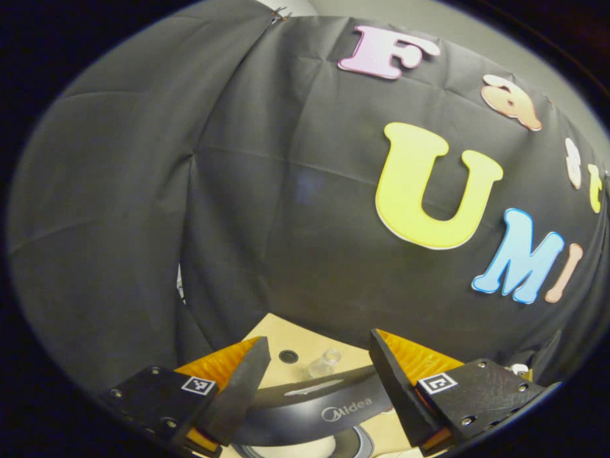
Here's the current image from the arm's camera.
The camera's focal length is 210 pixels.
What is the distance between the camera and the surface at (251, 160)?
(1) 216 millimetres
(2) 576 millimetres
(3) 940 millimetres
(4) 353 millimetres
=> (2) 576 millimetres
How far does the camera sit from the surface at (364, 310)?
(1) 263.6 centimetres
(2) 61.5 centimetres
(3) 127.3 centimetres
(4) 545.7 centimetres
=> (2) 61.5 centimetres
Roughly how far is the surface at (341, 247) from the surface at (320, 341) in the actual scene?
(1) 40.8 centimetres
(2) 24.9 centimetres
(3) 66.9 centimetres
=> (1) 40.8 centimetres
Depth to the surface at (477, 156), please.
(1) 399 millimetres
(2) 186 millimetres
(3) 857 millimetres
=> (1) 399 millimetres
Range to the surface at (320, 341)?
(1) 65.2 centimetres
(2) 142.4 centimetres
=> (1) 65.2 centimetres
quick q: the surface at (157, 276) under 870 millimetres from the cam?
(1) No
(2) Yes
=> (2) Yes
